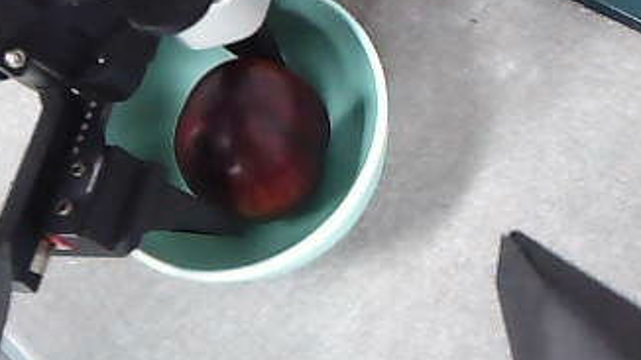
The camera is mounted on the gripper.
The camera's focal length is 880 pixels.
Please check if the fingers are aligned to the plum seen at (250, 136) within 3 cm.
No

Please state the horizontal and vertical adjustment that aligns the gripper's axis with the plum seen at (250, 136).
2 mm left, 69 mm down

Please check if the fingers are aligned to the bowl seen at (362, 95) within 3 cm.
No

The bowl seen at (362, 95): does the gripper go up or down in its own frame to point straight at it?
Down

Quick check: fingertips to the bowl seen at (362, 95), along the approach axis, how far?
About 195 mm

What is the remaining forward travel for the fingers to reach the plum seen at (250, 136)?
About 176 mm

